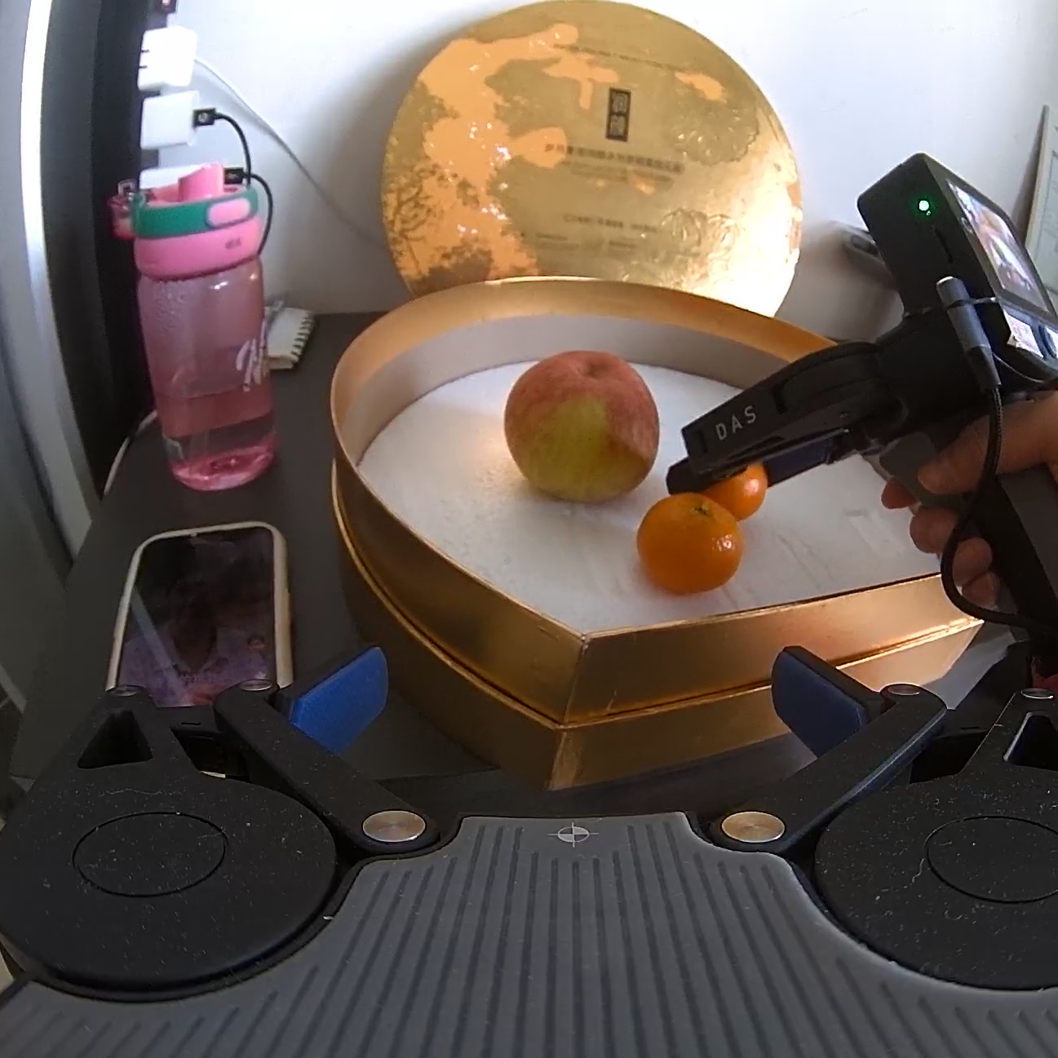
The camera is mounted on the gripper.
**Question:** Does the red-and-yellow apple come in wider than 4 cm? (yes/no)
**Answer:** yes

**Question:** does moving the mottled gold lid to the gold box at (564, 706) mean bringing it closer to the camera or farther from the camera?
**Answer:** closer

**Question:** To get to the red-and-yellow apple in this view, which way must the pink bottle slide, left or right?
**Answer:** right

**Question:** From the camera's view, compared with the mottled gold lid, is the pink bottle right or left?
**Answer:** left

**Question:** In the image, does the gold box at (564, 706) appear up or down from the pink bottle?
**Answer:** down

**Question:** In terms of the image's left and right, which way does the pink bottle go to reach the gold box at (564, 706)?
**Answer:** right

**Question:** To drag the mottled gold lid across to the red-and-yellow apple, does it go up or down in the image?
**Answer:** down

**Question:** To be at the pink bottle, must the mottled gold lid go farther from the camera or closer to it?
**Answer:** closer

